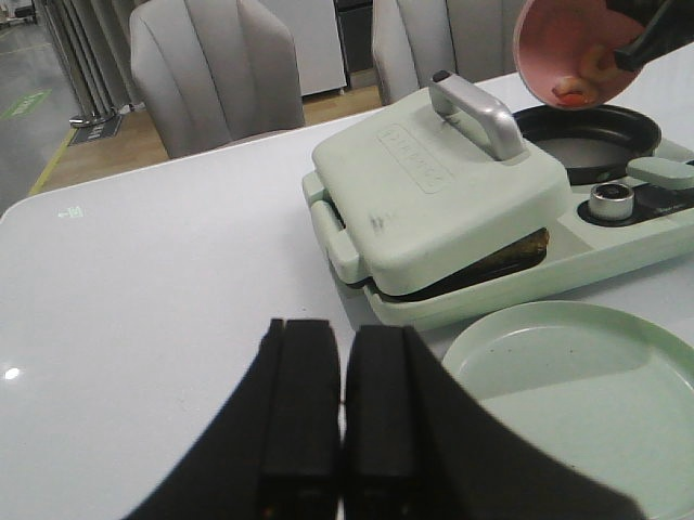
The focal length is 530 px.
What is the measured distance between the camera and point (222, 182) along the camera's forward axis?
78.1 centimetres

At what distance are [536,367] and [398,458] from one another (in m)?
0.354

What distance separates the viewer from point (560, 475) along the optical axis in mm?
65

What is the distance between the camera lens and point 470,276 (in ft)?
1.364

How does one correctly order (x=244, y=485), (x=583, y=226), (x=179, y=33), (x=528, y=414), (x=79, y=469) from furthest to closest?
(x=179, y=33)
(x=583, y=226)
(x=79, y=469)
(x=528, y=414)
(x=244, y=485)

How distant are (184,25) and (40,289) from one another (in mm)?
1215

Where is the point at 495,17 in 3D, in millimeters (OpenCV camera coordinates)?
(371, -551, 1353)

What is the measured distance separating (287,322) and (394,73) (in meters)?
1.267

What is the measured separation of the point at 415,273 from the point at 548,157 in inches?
5.23

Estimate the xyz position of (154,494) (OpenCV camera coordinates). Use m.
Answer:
(-0.023, 0.031, 0.064)

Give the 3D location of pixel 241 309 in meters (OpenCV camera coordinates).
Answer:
(-0.105, 0.072, 0.525)

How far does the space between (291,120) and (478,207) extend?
4.678 ft

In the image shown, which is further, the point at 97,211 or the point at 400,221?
the point at 97,211

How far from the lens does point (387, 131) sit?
1.748 ft

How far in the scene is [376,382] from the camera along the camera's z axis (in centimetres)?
9.3

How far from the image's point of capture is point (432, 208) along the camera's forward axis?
410mm

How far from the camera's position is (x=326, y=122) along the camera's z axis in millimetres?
916

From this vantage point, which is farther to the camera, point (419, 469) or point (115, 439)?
point (115, 439)

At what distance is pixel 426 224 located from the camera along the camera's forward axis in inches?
15.69

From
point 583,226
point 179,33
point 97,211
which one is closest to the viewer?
point 583,226

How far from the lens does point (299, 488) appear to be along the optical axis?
0.072 meters

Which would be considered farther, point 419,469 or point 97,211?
point 97,211

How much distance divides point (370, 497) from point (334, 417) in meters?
0.012
